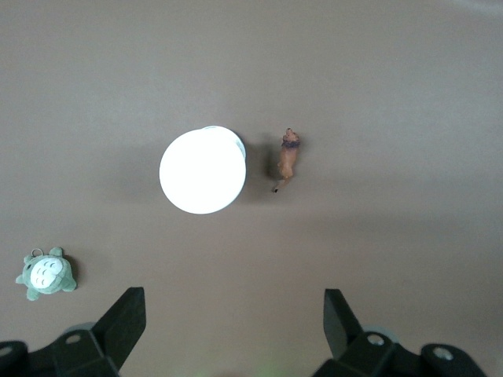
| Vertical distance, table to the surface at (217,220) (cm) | 0.0 |
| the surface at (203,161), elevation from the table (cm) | 22.5 |
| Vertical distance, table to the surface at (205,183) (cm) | 23.0 |
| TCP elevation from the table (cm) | 47.7 |
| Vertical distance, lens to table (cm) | 62.9 |
